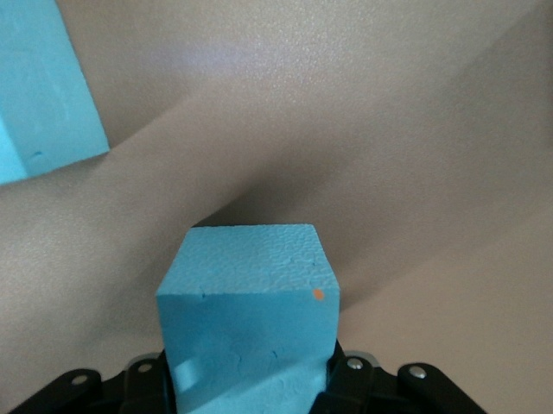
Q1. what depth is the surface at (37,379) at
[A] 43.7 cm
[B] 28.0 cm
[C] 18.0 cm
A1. C

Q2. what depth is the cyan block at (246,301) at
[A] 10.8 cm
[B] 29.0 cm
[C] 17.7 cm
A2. A

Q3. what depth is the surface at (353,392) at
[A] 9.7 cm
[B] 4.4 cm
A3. A

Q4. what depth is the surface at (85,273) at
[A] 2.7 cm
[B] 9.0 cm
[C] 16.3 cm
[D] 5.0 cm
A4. C

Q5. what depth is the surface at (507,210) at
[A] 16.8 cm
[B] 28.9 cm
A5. A

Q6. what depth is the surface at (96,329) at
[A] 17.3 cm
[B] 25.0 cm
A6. A

